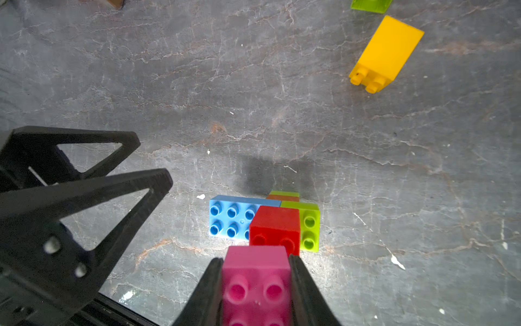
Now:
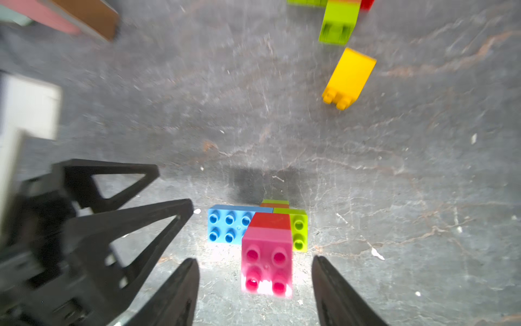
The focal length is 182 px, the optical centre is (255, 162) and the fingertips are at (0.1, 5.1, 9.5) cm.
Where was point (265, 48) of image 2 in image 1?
[285, 17]
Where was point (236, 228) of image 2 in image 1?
[239, 222]
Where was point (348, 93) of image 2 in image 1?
[383, 72]
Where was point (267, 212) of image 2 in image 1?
[274, 205]
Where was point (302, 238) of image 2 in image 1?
[313, 237]
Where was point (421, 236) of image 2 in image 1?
[453, 248]
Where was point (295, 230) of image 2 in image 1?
[304, 227]
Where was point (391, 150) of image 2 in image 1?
[429, 146]
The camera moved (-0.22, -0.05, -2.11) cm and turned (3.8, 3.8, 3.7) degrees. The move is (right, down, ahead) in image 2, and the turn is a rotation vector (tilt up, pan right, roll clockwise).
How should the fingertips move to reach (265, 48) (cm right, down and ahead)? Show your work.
Same point in image 1: (285, 17)
Lens distortion: small
Corrected for the turn = (285, 17) rotated by (-3.8, -3.8, -3.7) degrees = (263, 36)
Parallax in y = 36 - 48 = -12 px
Pixels from centre = 36 - 162 = -126 px
Depth = (focal length * move down - pixels from centre * move ahead) / parallax = (182 * (-0.05) - (-126) * (-2.11)) / (-12) = (-9.1 - 265.86) / (-12) = -274.96 / (-12) = 22.9 cm
Right of the camera ~ 1.3 cm
Down from the camera ~ -13.3 cm
From the fingertips = (right, down, depth) - fingertips = (1.3, -13.3, 22.9) - (0.1, 5.1, 9.5) = (1.2, -18.4, 13.4) cm
If I closed now, would that point be between the fingertips? no
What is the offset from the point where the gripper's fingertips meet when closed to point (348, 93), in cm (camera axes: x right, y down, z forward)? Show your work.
Same point in image 1: (383, 72)
Lens distortion: small
Corrected for the turn = (383, 72) rotated by (-3.8, -3.8, -3.7) degrees = (357, 83)
Parallax in y = 83 - 93 = -10 px
Pixels from centre = 83 - 162 = -79 px
Depth = (focal length * move down - pixels from centre * move ahead) / parallax = (182 * (-0.05) - (-79) * (-2.11)) / (-10) = (-9.1 - 166.69) / (-10) = -175.79 / (-10) = 17.6 cm
Right of the camera ~ 9.0 cm
Down from the camera ~ -6.2 cm
From the fingertips = (right, down, depth) - fingertips = (9.0, -6.2, 17.6) - (0.1, 5.1, 9.5) = (8.9, -11.3, 8.1) cm
If I closed now, would that point be between the fingertips? no
